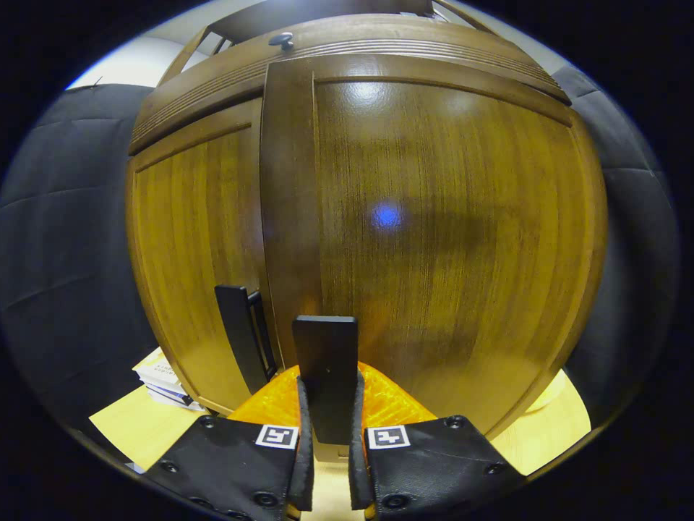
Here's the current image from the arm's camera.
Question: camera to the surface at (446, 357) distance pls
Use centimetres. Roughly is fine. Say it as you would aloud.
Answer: fifteen centimetres

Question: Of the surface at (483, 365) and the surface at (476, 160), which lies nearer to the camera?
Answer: the surface at (476, 160)

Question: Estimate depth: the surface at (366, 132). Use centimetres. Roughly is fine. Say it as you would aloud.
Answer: thirteen centimetres

